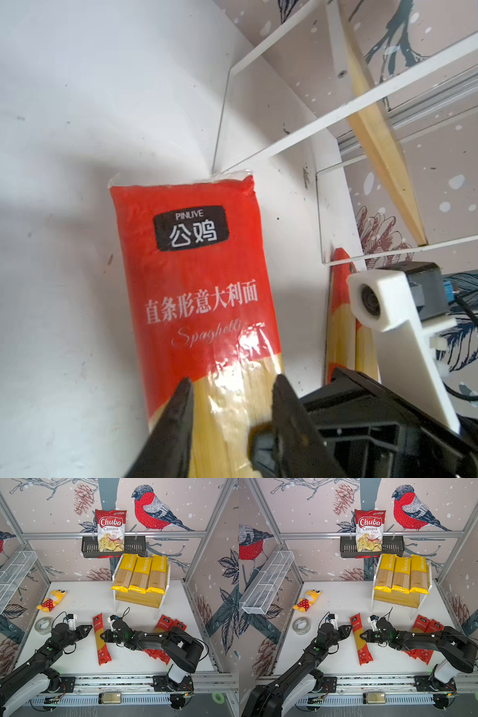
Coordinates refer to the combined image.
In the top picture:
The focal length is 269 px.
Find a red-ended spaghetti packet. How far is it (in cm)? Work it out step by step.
Location: (199, 281)
Edges: (135, 340), (275, 317)
Span in the image = sqrt((275 - 135)^2 + (340 - 317)^2) = 142 px
Real span: about 7.8 cm
Depth = focal length * real span / span in the image = 269 * 7.8 / 142 = 14.8 cm
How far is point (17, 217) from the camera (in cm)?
16.2
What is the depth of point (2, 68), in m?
0.177
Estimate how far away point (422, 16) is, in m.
0.545
